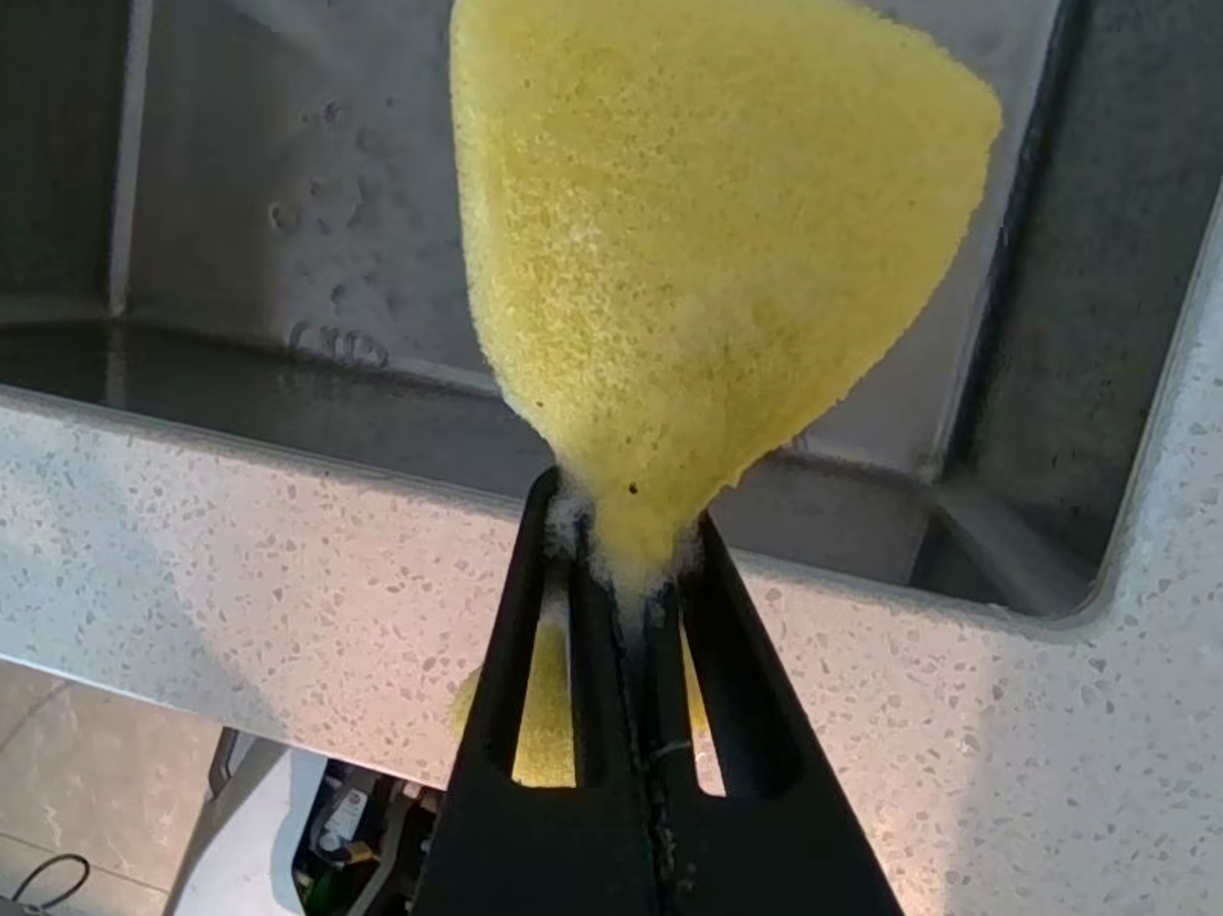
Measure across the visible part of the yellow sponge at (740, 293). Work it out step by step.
True size ≈ 4.6 cm
Edge pixels: (471, 293), (930, 293)
Size in pixels = 930 − 471 = 459 px
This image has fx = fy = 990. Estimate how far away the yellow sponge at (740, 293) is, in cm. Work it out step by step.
Distance = focal length × true size / size in pixels = 990 × 4.6 / 459 = 9.9 cm
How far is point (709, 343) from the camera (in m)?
0.095
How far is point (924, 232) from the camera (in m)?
0.097
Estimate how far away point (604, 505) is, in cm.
10.0
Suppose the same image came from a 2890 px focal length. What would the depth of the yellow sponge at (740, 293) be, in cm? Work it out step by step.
Distance = focal length × true size / size in pixels = 2890 × 4.6 / 459 = 29.0 cm
